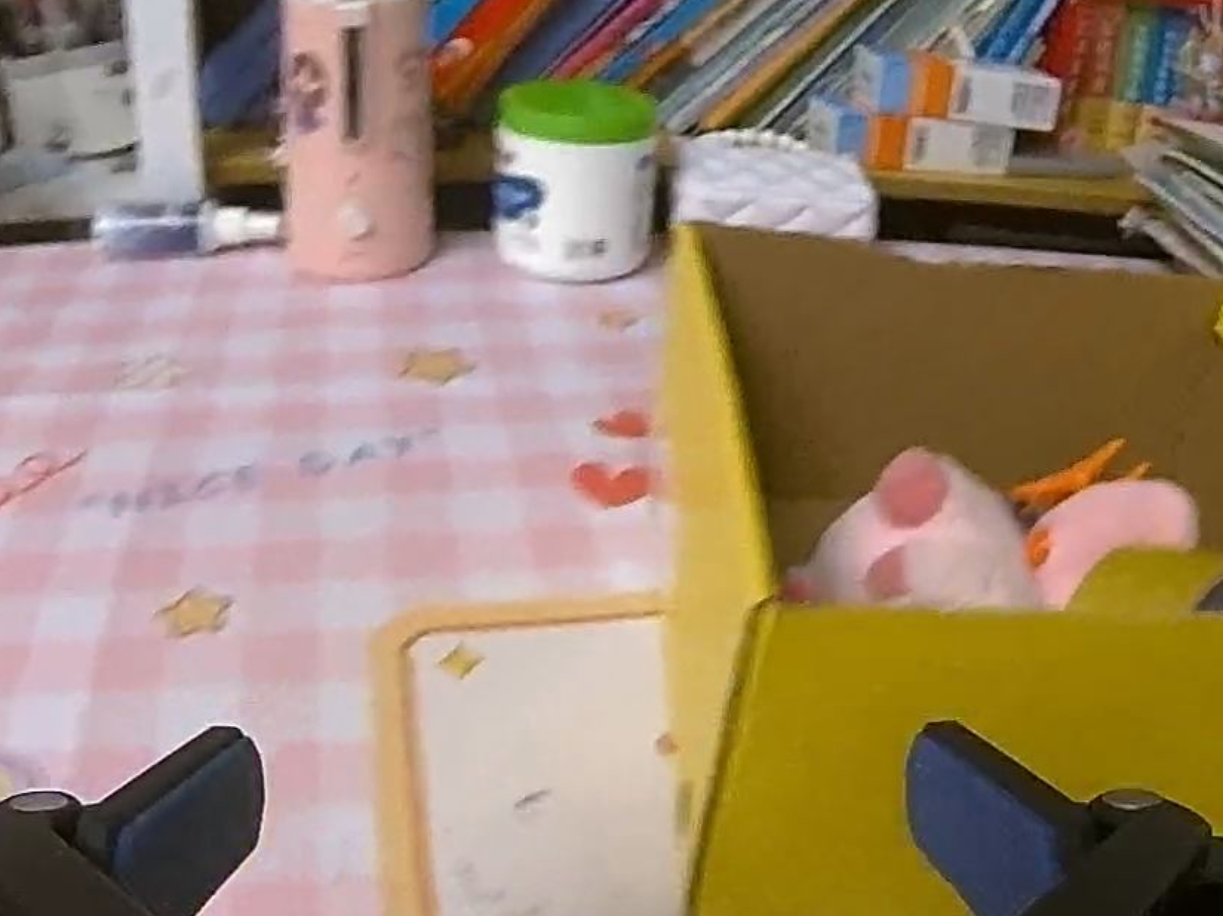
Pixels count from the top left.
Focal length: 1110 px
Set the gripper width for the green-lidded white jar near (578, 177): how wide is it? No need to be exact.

9 cm

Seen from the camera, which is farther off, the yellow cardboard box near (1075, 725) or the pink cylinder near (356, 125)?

the pink cylinder

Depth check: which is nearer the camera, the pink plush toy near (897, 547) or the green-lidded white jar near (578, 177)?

the pink plush toy

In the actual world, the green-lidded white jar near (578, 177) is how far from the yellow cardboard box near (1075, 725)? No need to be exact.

44 cm

